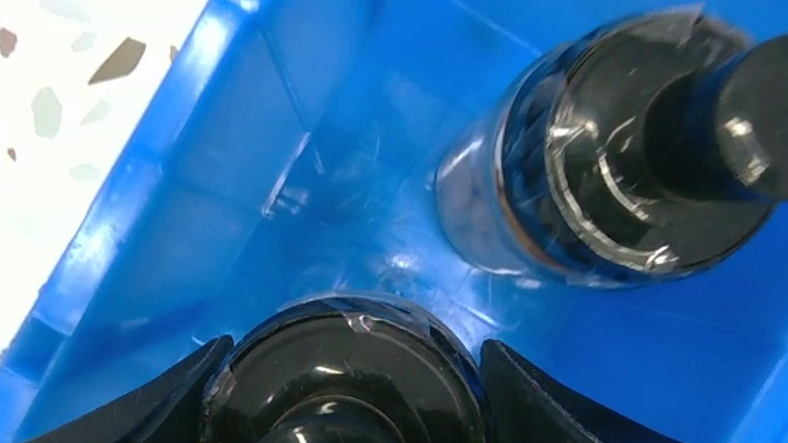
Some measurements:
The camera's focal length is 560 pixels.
### pointing line of jaws within 2 cm of the blue bin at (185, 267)
No.

### How much does the wrist need to advance for the fingertips to be even with the blue bin?
About 2.5 cm, forward only.

